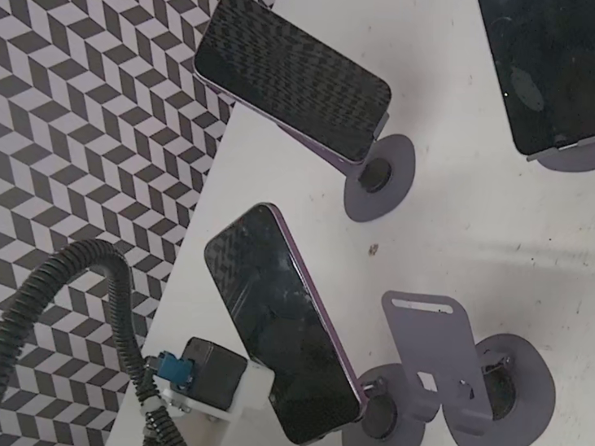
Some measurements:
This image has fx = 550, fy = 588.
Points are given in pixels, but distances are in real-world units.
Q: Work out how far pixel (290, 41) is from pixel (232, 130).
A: 0.267 m
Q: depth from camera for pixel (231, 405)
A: 0.307 m
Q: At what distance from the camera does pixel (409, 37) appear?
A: 0.566 m
